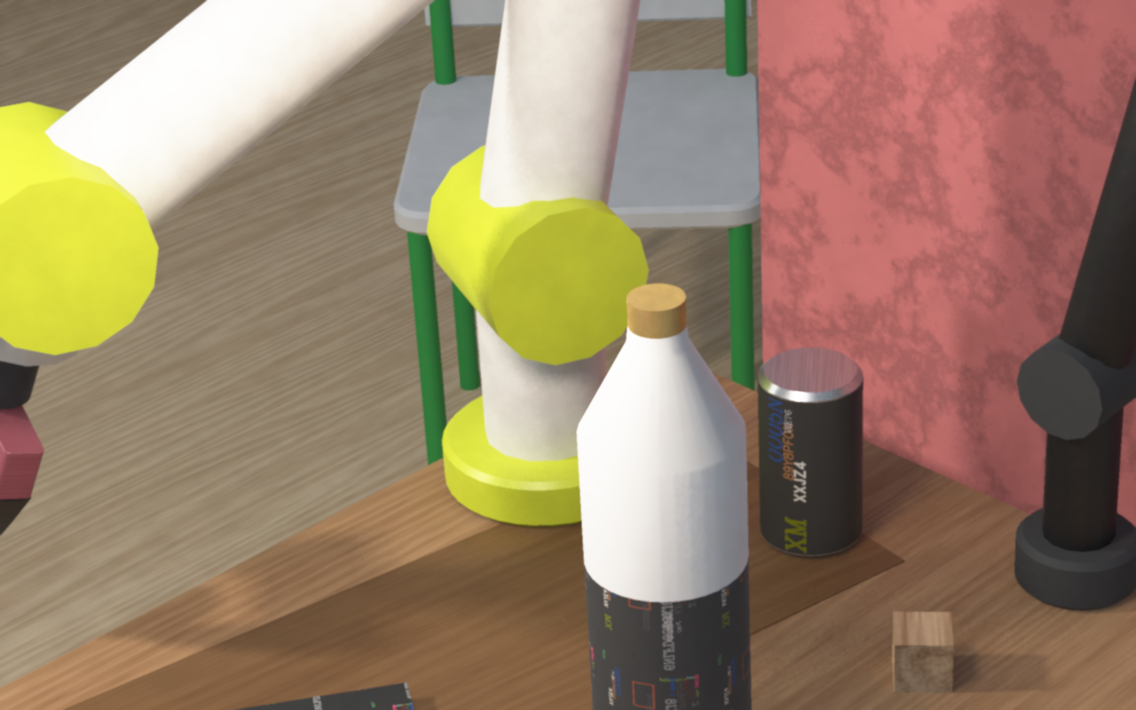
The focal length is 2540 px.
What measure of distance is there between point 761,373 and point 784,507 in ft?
0.287

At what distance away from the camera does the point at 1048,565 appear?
1553mm

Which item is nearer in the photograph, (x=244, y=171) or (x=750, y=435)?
(x=750, y=435)

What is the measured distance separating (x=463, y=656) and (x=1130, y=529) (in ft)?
1.377

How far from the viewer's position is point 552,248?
1.586 meters

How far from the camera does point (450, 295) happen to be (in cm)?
379.3

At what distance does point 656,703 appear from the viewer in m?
1.356

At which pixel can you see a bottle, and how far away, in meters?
(665, 523), 1.300 meters

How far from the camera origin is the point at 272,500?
331.3 cm

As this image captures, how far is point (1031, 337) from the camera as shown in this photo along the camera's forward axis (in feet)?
5.840

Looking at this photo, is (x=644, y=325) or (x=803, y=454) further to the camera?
(x=803, y=454)

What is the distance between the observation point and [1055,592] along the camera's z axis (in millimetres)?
1559

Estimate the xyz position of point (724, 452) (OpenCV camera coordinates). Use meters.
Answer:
(0.080, 0.050, 1.297)

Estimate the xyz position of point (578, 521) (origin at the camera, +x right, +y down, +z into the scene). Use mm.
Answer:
(7, 109, 1672)

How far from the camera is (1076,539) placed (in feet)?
5.099

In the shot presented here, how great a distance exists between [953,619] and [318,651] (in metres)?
0.391

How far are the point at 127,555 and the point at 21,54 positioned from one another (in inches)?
69.97

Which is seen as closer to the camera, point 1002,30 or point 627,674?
point 627,674
